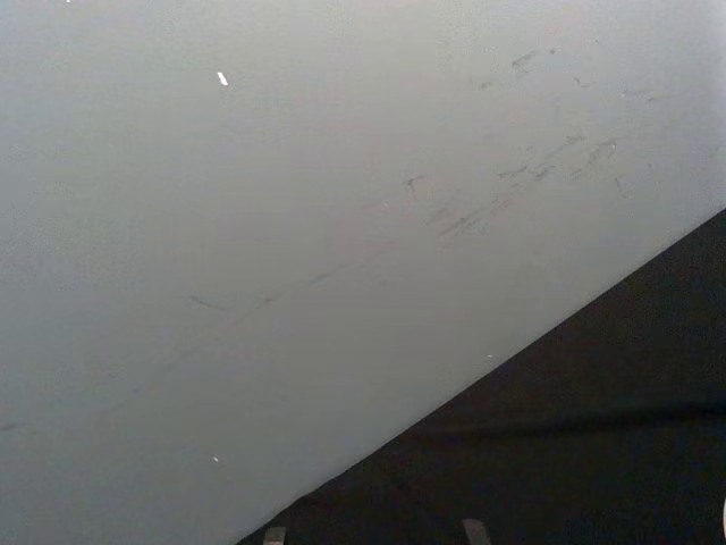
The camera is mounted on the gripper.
1. Check the photo: how much farther is the spot at (425, 335) than the spot at (120, 234)?
11.1 cm
2. Depth difference? the spot at (608, 397) vs. the spot at (9, 153).
7.8 cm
3. What distance separates the spot at (346, 83) from the camera?
38.3 cm
